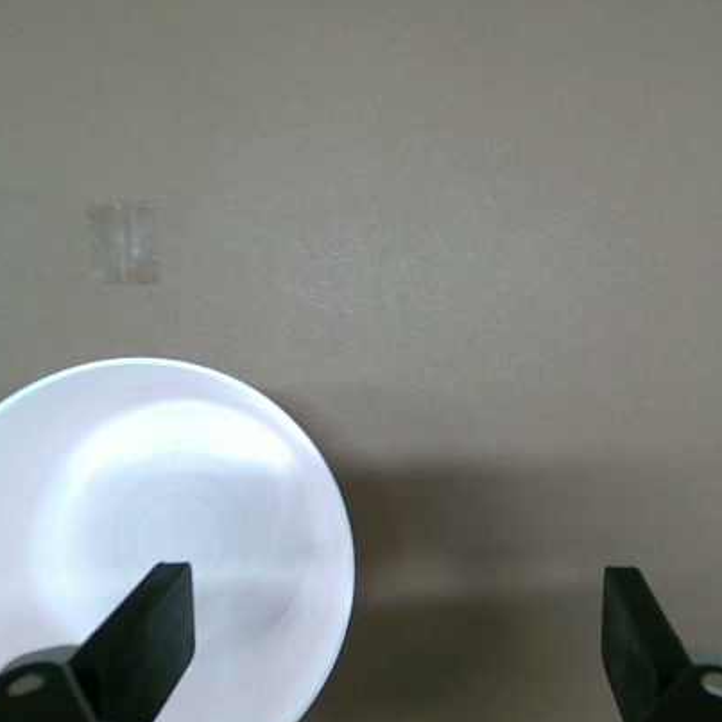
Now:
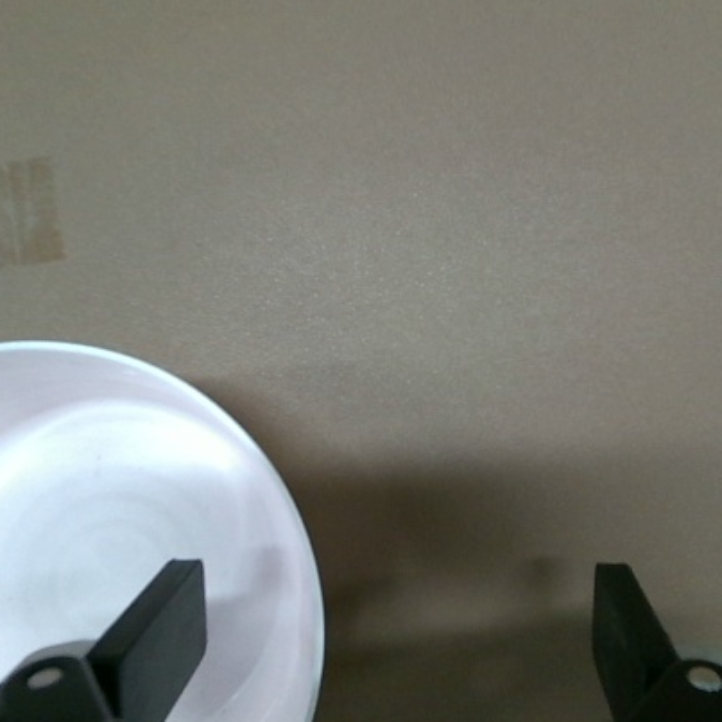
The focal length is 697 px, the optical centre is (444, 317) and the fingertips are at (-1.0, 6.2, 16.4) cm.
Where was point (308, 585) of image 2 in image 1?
[340, 553]
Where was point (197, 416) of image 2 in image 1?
[258, 416]
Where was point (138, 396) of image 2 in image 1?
[212, 398]
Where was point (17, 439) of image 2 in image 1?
[112, 425]
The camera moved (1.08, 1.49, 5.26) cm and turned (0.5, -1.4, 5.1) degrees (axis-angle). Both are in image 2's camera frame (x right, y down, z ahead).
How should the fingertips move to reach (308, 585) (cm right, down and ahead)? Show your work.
Same point in image 1: (340, 553)
Lens distortion: small
With the camera's turn undone = (340, 553) rotated by (-0.5, 1.4, -5.1) degrees = (379, 567)
Disparity in x = 379 − 308 = 71 px
Pixels from centre = 379 − 444 = -65 px
Depth = (focal length × move right − pixels from centre × move ahead) ÷ disparity = (697 × 1.08 − (-65) × 5.26) ÷ 71 = (752.76 − (-341.9)) ÷ 71 = 1094.66 ÷ 71 = 15.4 cm
Right of the camera = (x − centre x) × depth ÷ focal length = (308 − 444) × 15.4 ÷ 697 = -3.0 cm
Down from the camera = (y − centre y) × depth ÷ focal length = (585 − 317) × 15.4 ÷ 697 = 5.9 cm
Offset = (right, down, depth) − fingertips = (-3.0, 5.9, 15.4) − (-1.0, 6.2, 16.4) = (-2.0, -0.3, -1.0) cm
Would the fingertips close on that exact spot? maybe
